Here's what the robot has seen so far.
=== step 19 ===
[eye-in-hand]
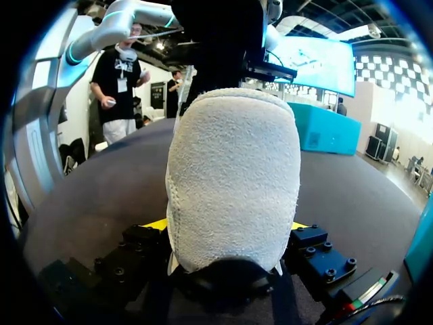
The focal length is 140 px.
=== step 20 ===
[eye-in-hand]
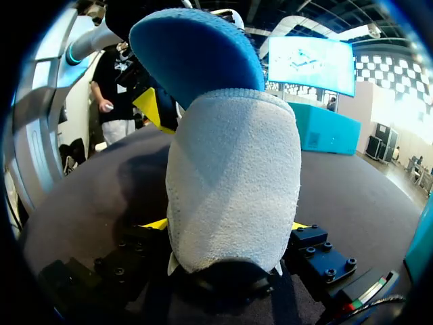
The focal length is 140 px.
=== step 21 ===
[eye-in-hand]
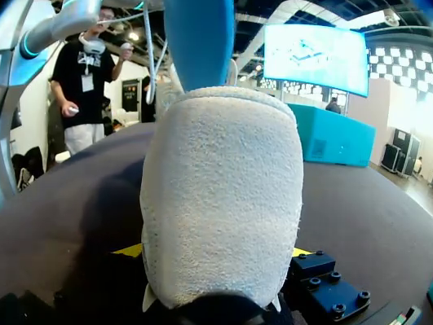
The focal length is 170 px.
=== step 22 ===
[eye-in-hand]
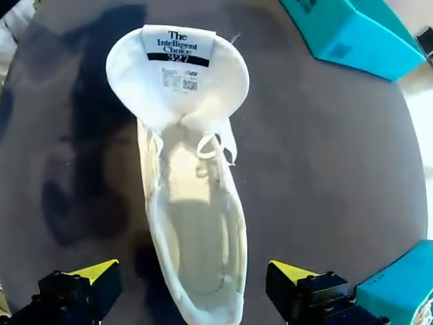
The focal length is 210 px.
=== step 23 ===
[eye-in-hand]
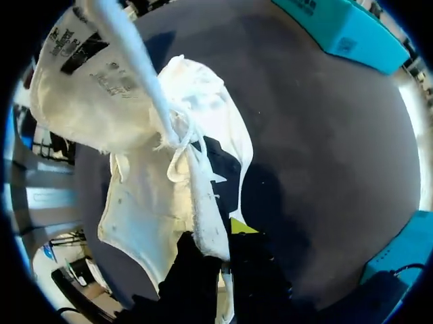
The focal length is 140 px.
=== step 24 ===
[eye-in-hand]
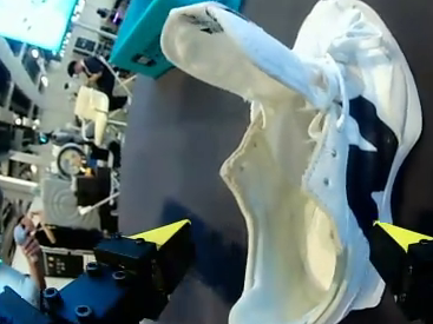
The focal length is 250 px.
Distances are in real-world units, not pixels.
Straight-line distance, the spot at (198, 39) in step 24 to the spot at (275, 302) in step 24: 16 cm.
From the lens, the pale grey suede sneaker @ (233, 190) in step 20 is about 5 cm away.
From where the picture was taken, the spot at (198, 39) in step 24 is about 11 cm away.
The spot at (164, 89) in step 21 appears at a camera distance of 292 cm.
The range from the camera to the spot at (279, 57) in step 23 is 17 cm.
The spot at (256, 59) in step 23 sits 17 cm from the camera.
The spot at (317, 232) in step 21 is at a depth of 16 cm.
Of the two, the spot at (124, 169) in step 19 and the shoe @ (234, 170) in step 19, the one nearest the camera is the shoe @ (234, 170) in step 19.
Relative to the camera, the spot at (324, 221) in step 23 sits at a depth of 14 cm.
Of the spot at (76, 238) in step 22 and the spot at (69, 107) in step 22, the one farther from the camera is the spot at (69, 107) in step 22.
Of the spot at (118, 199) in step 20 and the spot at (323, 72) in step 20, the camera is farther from the spot at (323, 72) in step 20.
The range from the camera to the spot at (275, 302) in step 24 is 14 cm.
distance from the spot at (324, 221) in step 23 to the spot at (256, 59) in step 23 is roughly 25 cm
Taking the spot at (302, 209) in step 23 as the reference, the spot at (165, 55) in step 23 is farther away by 5 cm.
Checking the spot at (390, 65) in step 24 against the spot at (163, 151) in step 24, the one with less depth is the spot at (390, 65) in step 24.
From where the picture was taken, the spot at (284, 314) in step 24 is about 13 cm away.
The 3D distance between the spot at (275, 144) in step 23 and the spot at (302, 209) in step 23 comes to 8 cm.
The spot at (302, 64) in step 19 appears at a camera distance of 108 cm.
